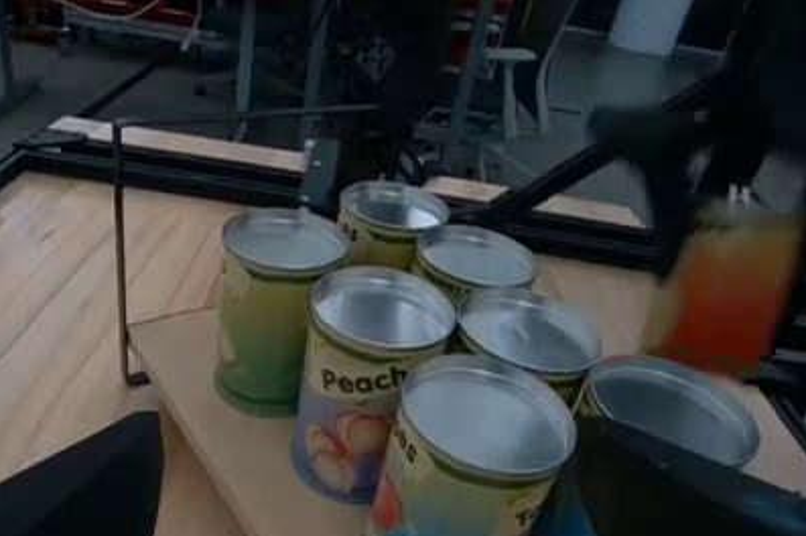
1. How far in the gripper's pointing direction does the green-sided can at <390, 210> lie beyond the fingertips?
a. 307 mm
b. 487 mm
a
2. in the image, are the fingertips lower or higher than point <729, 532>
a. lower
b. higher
b
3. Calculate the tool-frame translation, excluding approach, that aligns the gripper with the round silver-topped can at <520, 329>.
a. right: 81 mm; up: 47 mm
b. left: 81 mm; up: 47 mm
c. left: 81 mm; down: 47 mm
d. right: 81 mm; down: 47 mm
d
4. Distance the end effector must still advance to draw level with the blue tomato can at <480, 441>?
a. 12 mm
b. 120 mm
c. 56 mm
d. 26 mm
b
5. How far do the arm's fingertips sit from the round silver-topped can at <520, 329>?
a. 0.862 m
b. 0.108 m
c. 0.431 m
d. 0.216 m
d
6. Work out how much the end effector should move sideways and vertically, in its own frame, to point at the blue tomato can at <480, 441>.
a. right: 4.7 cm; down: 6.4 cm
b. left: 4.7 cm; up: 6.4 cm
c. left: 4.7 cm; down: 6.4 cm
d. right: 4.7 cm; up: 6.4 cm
a
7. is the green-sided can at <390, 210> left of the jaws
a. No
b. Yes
a
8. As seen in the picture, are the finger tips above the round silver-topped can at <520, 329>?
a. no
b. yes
a
